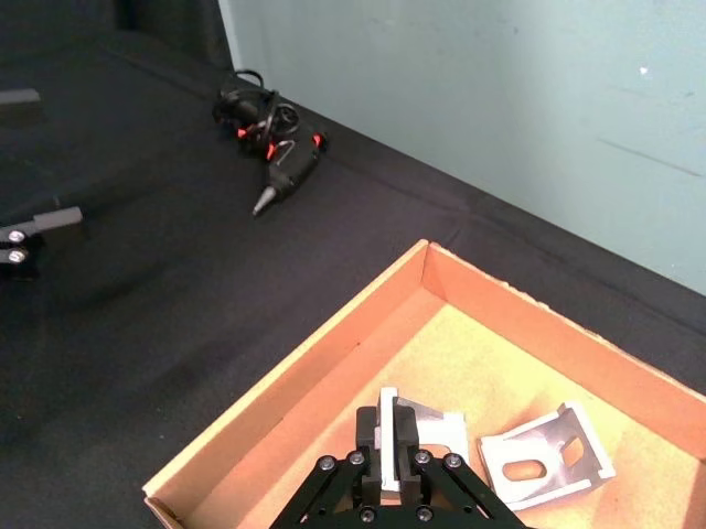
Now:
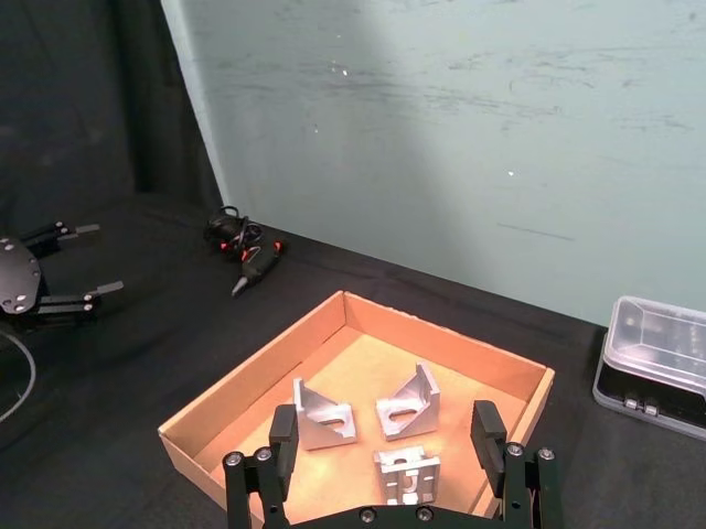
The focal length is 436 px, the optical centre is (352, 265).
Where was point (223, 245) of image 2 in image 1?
[241, 131]
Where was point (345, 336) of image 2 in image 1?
[422, 306]
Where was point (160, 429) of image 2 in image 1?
[146, 490]
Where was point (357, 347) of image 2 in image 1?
[439, 326]
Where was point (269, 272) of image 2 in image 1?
[304, 180]
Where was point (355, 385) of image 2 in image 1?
[442, 396]
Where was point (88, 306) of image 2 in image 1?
[18, 255]
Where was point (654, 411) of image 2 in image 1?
out of view
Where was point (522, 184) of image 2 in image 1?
[654, 88]
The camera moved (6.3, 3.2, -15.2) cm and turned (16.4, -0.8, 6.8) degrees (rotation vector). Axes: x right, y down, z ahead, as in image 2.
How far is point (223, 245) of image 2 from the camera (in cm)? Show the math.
In image 1: (241, 131)
Lens distortion: small
Without the rotation = (241, 131) rotated by (-16.4, 0.8, -6.8) degrees = (245, 273)
Parallax in y = 273 - 245 = 28 px
Pixels from centre = 273 - 265 = 8 px
Depth = (focal length * move down - pixels from centre * move ahead) / parallax = (436 * 3.2 - 8 * (-15.2)) / 28 = (1395.2 - (-121.6)) / 28 = 1516.8 / 28 = 54.2 cm
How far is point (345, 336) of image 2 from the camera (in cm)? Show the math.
In image 1: (422, 306)
Lens distortion: small
Without the rotation = (422, 306) rotated by (-16.4, 0.8, -6.8) degrees = (446, 429)
Parallax in x = 446 - 345 = 101 px
Pixels from centre = 446 - 352 = 94 px
Depth = (focal length * move right - pixels from centre * move ahead) / parallax = (436 * 6.3 - 94 * (-15.2)) / 101 = (2746.8 - (-1428.8)) / 101 = 4175.6 / 101 = 41.3 cm
